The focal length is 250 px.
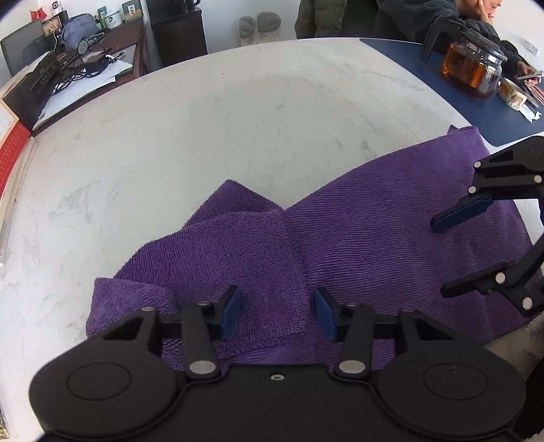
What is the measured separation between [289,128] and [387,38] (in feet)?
2.730

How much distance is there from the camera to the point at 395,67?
35.8cm

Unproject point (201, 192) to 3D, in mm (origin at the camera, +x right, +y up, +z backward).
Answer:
(-69, 37, -219)

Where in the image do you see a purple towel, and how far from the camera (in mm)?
(374, 221), 188 mm

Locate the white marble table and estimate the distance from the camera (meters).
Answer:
[203, 119], 0.271 meters

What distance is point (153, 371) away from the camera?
0.053m

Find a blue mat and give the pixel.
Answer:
[482, 112]

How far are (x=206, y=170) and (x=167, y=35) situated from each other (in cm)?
142.7

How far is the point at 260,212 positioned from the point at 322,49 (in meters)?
0.402

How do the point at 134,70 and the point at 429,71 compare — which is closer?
the point at 429,71

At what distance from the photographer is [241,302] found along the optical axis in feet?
0.473

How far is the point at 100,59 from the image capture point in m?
0.415

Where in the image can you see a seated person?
(441,16)

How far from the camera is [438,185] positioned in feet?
0.708

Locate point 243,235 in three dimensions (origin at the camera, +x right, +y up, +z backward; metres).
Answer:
(-0.022, -0.001, -0.161)

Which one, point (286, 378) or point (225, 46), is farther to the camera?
point (225, 46)

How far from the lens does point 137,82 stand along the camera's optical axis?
0.341 meters

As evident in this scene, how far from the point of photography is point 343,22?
0.781m

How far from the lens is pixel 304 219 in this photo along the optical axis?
0.183m

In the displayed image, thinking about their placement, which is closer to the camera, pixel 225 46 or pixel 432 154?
pixel 432 154

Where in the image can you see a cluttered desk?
(84, 68)

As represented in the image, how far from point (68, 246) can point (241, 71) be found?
334 millimetres
